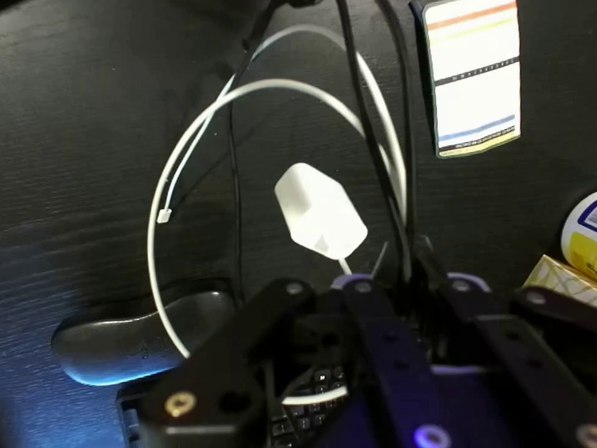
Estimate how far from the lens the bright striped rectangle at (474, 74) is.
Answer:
443 mm
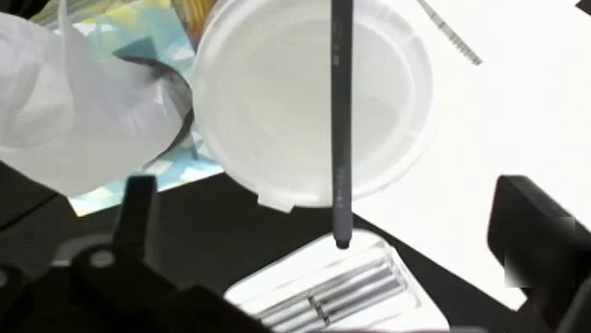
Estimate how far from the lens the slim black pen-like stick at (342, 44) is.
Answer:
237 mm
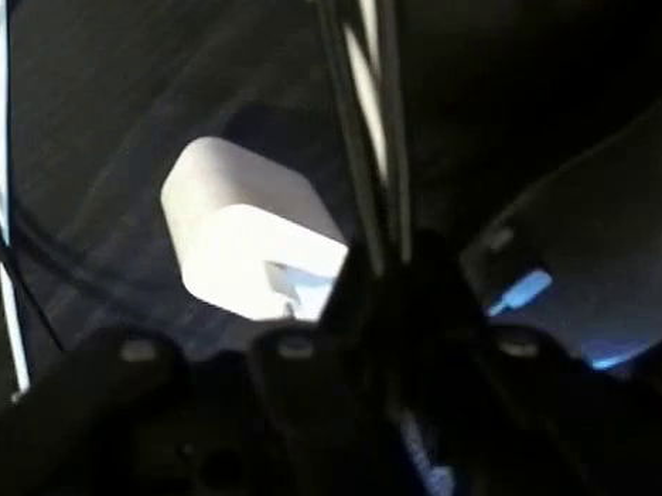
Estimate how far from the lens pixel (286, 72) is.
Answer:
311 mm
